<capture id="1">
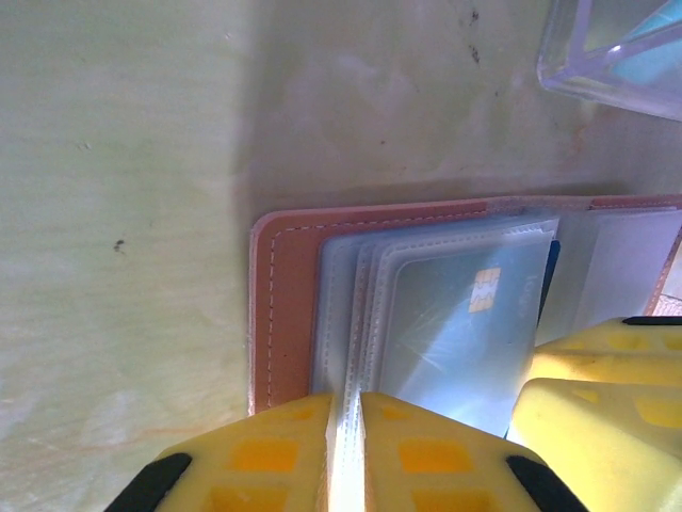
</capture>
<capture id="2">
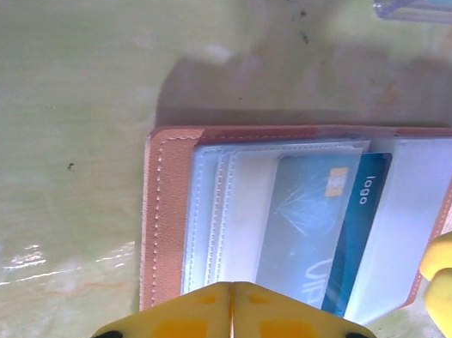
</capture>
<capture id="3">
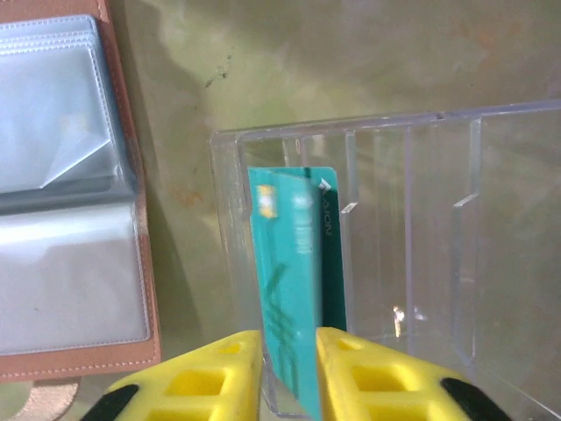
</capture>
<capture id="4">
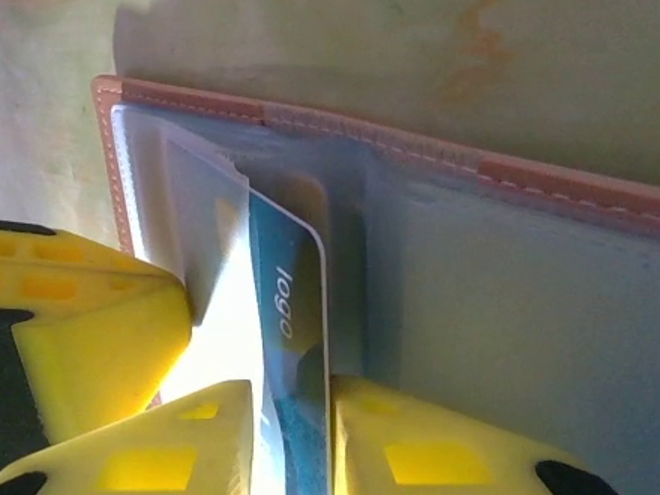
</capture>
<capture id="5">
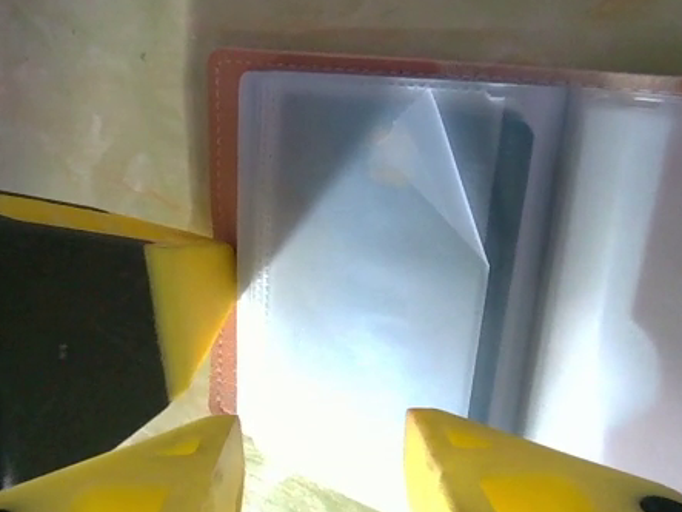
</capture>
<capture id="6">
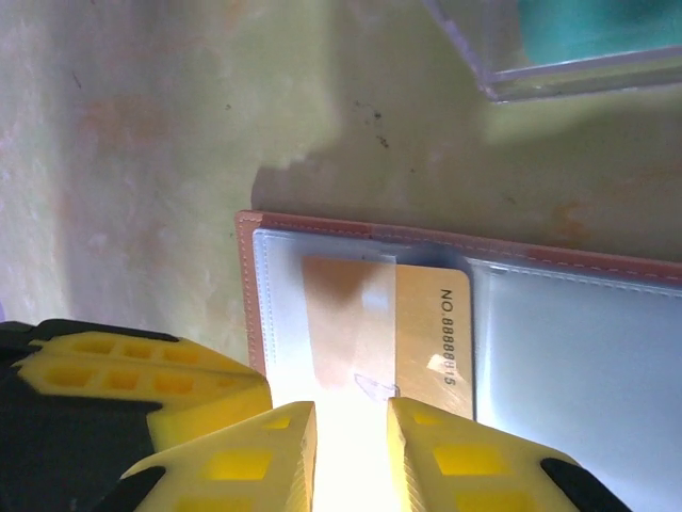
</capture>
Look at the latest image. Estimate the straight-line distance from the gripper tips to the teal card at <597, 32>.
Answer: 9 cm
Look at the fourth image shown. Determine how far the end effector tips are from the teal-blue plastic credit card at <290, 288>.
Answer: 2 cm
